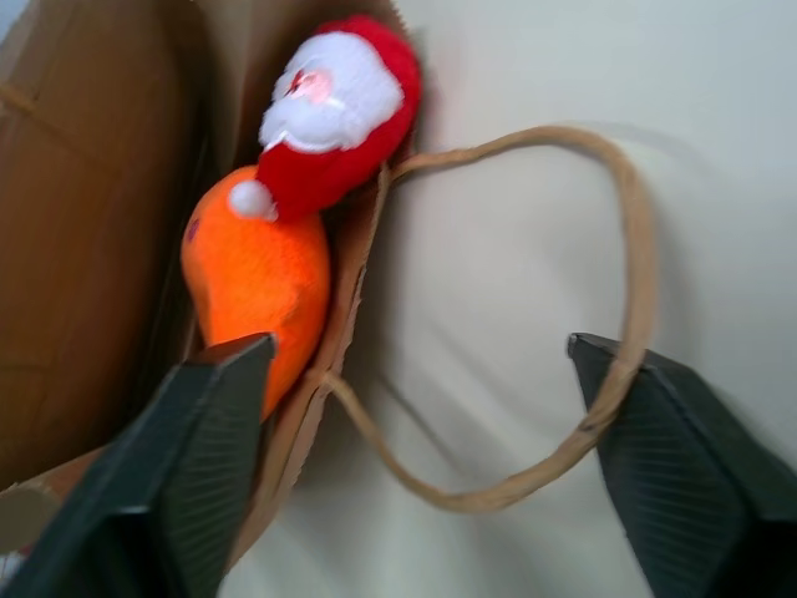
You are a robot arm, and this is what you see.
- With a dark bar growing down from the image's top, would the orange toy seen at <255, 273> stay uncovered longer than the smaller red-and-white plush toy seen at <346, 92>?
A: no
B: yes
- B
- If you read the photo like a line of English text, does the orange toy seen at <255, 273> come after or before the middle?
A: before
B: after
- A
